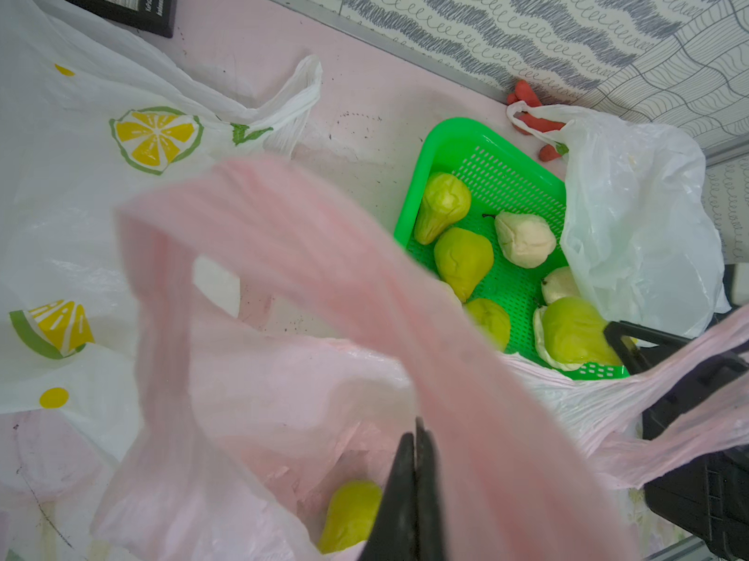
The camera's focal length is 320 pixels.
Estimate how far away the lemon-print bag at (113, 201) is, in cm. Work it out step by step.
True span: about 28.0 cm
Edge pixels: (66, 416), (149, 45)
Apparent span = sqrt((149 - 66)^2 + (416 - 45)^2) = 380 px
Distance = focal length * true span / apparent span = 320 * 28.0 / 380 = 23.6 cm
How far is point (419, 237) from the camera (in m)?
0.39
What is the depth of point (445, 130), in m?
0.34
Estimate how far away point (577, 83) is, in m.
0.52
